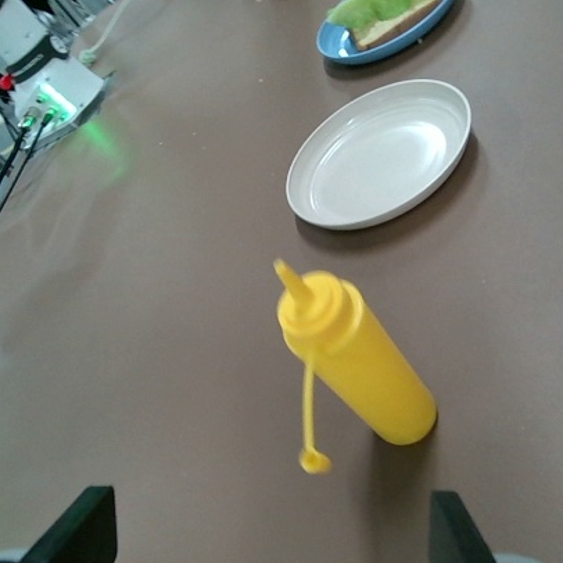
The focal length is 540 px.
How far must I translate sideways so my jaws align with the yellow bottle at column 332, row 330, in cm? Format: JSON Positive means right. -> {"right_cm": 2.1}
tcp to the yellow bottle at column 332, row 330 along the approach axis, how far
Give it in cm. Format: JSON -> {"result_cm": 10.7}
